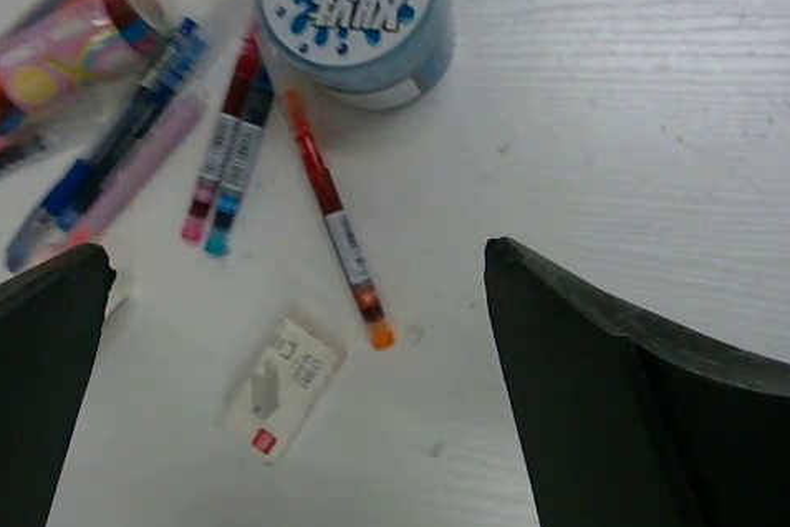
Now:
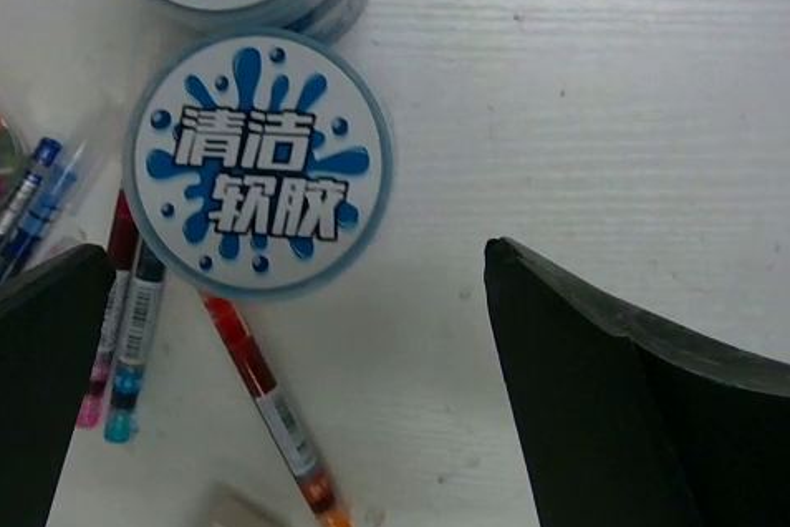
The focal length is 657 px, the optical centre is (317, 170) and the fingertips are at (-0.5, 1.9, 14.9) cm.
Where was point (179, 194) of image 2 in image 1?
[290, 1]
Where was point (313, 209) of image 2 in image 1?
[383, 10]
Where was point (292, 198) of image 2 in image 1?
[369, 2]
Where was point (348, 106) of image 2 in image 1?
out of view
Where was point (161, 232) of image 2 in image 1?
[274, 27]
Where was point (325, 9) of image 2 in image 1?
out of view
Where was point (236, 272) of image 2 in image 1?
[324, 54]
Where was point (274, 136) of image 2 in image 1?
out of view
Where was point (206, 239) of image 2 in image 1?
[305, 31]
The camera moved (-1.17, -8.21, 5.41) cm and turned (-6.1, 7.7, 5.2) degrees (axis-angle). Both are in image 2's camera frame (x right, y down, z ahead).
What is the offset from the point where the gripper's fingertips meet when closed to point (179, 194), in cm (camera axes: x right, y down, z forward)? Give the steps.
Same point in image 1: (290, 1)
Lens distortion: small
Without the rotation = (290, 1) rotated by (6.1, -7.7, -5.2) degrees = (179, -72)
Disparity in y = -72 - 194 = -266 px
Pixels from centre = -72 - 170 = -242 px
Depth = (focal length × move down - pixels from centre × move ahead) / disparity = (657 × (-8.21) - (-242) × 5.41) / (-266) = (-5393.97 - (-1309.22)) / (-266) = -4084.75 / (-266) = 15.4 cm
Right of the camera = (x - centre x) × depth / focal length = (179 - 317) × 15.4 / 657 = -3.2 cm
Down from the camera = (y - centre y) × depth / focal length = (194 - 170) × 15.4 / 657 = 0.6 cm
Offset = (right, down, depth) - fingertips = (-3.2, 0.6, 15.4) - (-0.5, 1.9, 14.9) = (-2.7, -1.3, 0.5) cm
Would the fingertips close on that exact spot? maybe
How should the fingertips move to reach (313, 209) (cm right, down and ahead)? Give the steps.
Same point in image 1: (383, 10)
Lens distortion: small
Without the rotation = (383, 10) rotated by (6.1, -7.7, -5.2) degrees = (277, -67)
Disparity in y = -67 - 209 = -276 px
Pixels from centre = -67 - 170 = -237 px
Depth = (focal length × move down - pixels from centre × move ahead) / disparity = (657 × (-8.21) - (-237) × 5.41) / (-276) = (-5393.97 - (-1282.17)) / (-276) = -4111.8 / (-276) = 14.9 cm
Right of the camera = (x - centre x) × depth / focal length = (313 - 317) × 14.9 / 657 = -0.1 cm
Down from the camera = (y - centre y) × depth / focal length = (209 - 170) × 14.9 / 657 = 0.9 cm
Offset = (right, down, depth) - fingertips = (-0.1, 0.9, 14.9) - (-0.5, 1.9, 14.9) = (0.4, -1.0, 0.0) cm
Would the fingertips close on that exact spot? maybe
